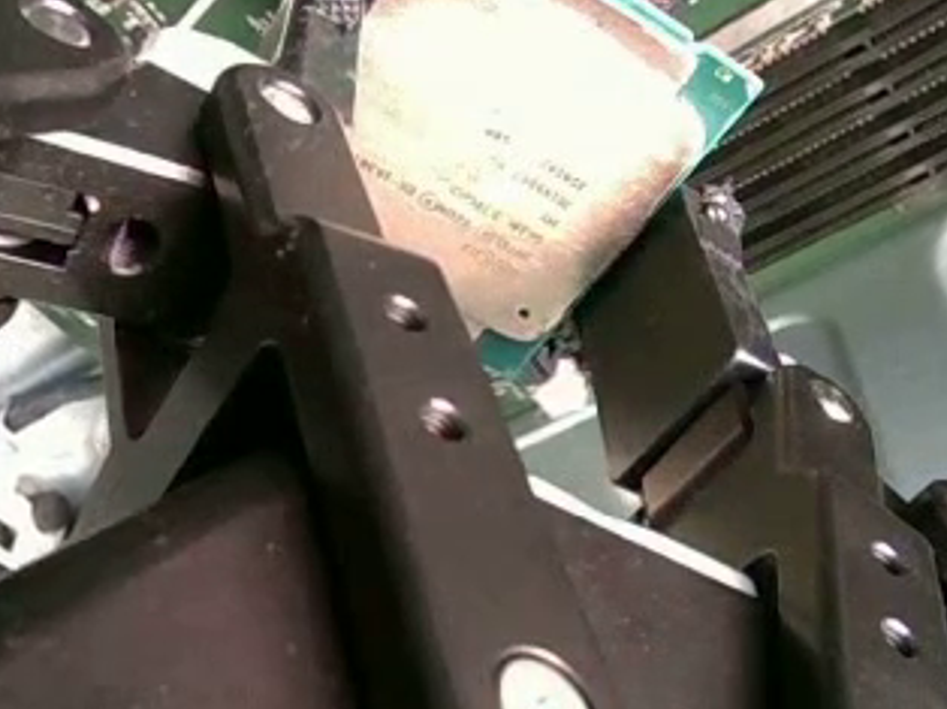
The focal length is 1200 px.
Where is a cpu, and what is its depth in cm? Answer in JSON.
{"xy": [520, 125], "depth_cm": 14.2}
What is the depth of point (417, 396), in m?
0.085
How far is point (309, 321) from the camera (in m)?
0.090
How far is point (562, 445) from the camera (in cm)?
25.3
